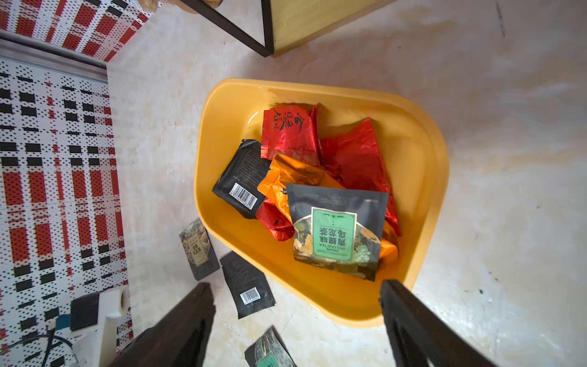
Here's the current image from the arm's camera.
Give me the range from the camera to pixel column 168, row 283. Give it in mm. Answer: 441
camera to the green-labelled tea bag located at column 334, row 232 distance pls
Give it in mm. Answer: 182
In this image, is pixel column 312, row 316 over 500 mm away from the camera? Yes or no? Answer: No.
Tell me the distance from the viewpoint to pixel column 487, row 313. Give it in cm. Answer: 16.4
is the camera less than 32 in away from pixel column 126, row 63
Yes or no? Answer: Yes.
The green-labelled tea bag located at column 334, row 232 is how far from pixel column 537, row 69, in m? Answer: 0.181
